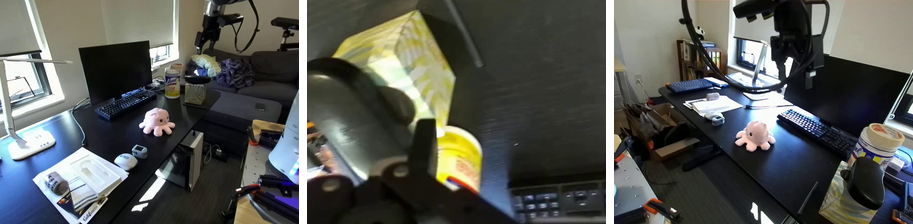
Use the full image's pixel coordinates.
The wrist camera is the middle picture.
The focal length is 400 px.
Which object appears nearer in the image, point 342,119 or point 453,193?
point 453,193

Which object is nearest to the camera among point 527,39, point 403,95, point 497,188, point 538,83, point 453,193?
point 453,193

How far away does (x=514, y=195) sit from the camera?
0.646 metres

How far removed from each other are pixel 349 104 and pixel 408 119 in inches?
2.87

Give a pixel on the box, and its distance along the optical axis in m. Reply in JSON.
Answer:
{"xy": [426, 61], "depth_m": 0.472}

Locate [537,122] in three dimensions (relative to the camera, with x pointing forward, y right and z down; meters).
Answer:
(0.589, 0.121, 0.016)

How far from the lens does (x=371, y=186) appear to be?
0.118m

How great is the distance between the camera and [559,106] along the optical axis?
22.35 inches

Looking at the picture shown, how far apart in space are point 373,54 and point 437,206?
1.144 ft

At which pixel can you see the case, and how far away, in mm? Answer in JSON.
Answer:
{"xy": [345, 110], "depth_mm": 398}

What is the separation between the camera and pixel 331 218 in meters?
0.097

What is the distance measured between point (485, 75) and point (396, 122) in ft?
0.571

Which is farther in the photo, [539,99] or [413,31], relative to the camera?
[539,99]

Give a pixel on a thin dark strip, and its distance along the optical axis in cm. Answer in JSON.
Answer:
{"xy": [454, 16], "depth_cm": 50.2}

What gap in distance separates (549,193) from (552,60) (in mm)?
229

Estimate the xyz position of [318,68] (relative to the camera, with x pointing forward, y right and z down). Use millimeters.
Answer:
(385, -133, -42)

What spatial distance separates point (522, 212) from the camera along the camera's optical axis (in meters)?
0.662

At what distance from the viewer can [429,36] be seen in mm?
514

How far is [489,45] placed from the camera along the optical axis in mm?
523

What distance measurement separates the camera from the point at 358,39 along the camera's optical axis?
495 millimetres
